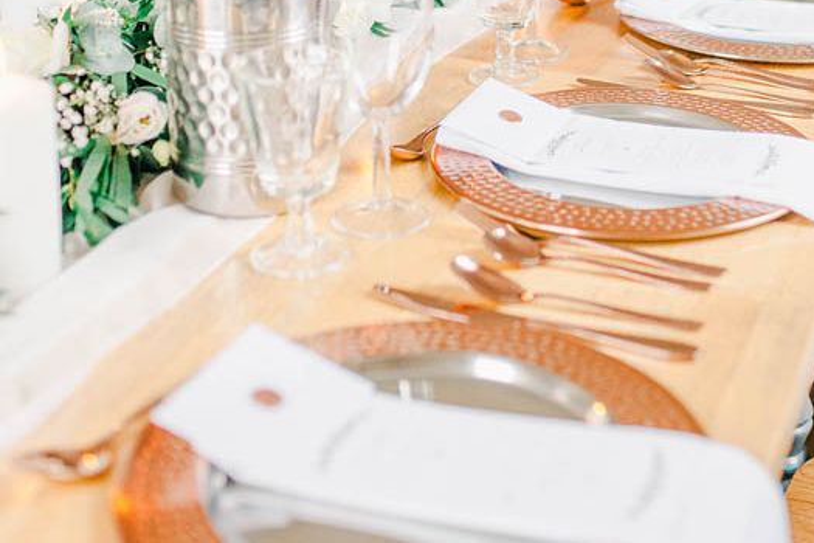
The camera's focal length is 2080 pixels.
Q: I want to know how far the copper charger plate @ (585,366) is from the hammered metal ice bucket @ (206,55).
A: About 0.4 meters
Q: Looking at this photo, what's the depth of the spot at pixel (800,211)?
A: About 1.4 meters
Q: Tell me how far it is between the white folded napkin @ (459,461) and the stemmed wine glass @ (380,81).
A: About 0.4 meters
Q: Which is the more distant of the copper spoon @ (527,297) and the white folded napkin @ (459,461)?
A: The copper spoon
Q: Depth to the spot at pixel (785,382), please.
A: About 1.2 meters
Q: depth of the hammered metal ice bucket @ (206,55)
A: About 1.4 meters
